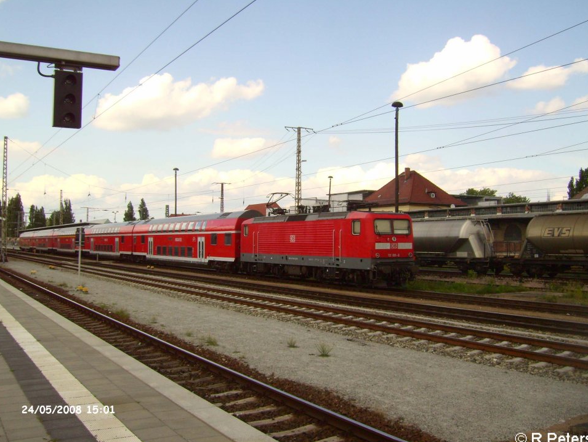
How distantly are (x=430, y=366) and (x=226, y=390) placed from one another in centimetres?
363

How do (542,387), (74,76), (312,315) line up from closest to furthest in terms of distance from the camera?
(542,387) < (74,76) < (312,315)

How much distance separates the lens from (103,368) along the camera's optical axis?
7.96 meters

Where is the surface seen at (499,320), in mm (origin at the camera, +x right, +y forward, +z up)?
(5246, 12561, -2554)

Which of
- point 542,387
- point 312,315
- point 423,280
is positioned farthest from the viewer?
point 423,280

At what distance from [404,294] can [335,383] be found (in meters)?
11.5

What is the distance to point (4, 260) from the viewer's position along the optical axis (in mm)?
42999

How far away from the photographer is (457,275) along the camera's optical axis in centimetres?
2692

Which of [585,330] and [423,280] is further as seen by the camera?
[423,280]

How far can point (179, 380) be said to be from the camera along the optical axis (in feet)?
25.4

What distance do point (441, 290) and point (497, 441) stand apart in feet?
49.9

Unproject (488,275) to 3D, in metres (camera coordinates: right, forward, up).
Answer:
(10.54, 26.62, -2.97)

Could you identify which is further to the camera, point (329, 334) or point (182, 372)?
point (329, 334)

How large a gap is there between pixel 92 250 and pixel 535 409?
167ft

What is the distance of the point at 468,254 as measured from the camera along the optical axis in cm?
2684

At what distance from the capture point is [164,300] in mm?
18174

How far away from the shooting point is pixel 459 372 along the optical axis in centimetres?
817

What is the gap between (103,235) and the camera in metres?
48.1

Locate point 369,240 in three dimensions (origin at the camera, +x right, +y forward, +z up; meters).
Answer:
(2.91, 18.95, -0.74)

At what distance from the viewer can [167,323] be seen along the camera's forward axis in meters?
13.4

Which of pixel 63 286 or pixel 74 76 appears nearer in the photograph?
pixel 74 76

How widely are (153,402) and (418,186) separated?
2373 inches

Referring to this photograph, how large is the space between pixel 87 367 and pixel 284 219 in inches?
638
